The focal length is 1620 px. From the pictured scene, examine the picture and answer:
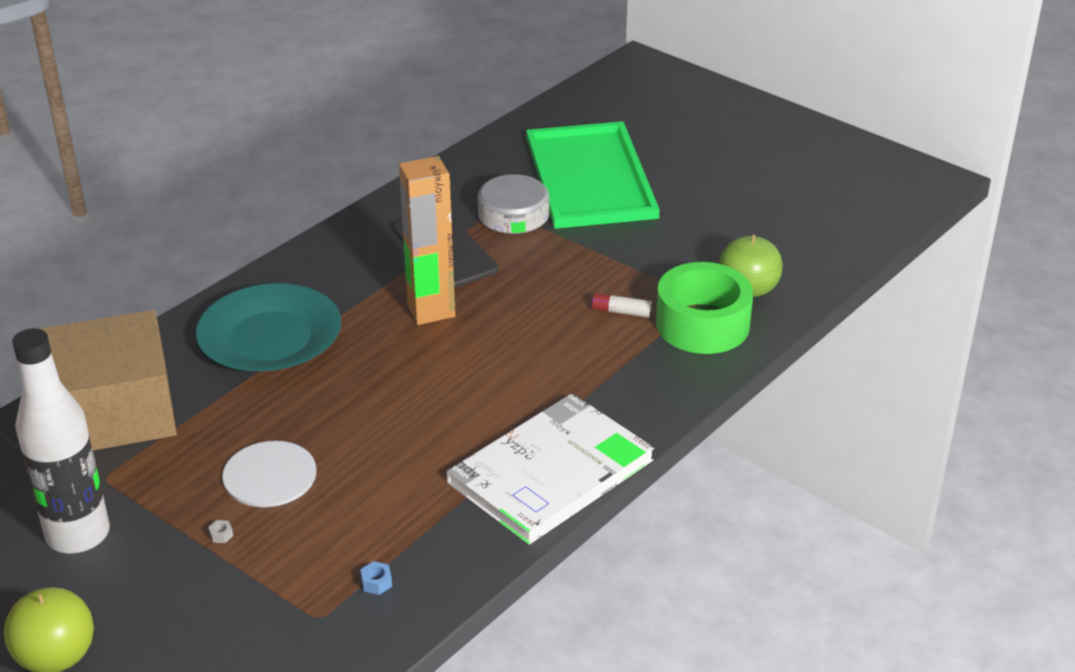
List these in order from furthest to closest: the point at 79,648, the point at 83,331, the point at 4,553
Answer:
the point at 83,331 → the point at 4,553 → the point at 79,648

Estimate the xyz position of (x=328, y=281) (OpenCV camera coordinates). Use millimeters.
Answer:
(-239, -62, 1853)

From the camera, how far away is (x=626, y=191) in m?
2.00

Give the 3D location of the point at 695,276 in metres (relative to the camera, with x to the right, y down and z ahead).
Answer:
(0.175, -0.066, 1.793)

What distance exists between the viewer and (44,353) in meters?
1.40

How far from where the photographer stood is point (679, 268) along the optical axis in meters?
1.79

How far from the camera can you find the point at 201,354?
1748 mm

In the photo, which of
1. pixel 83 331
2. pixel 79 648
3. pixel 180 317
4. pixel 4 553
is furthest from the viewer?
pixel 180 317

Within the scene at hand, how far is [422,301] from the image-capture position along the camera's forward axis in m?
1.77

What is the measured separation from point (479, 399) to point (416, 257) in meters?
0.17

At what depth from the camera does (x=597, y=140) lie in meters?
2.09

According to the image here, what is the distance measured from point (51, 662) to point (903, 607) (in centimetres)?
135.3

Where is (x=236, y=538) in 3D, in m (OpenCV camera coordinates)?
(-0.284, 0.191, 1.527)

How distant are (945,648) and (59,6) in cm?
262.8

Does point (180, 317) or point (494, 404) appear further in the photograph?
point (180, 317)

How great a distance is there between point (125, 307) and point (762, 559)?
124.6 cm

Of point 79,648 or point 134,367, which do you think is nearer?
point 79,648

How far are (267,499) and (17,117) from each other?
215.0 centimetres

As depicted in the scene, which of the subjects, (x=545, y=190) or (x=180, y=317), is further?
(x=545, y=190)

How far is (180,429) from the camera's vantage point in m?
1.65

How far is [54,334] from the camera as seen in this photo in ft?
5.40

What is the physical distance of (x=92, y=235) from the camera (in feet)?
10.13

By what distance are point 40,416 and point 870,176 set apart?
3.546 ft
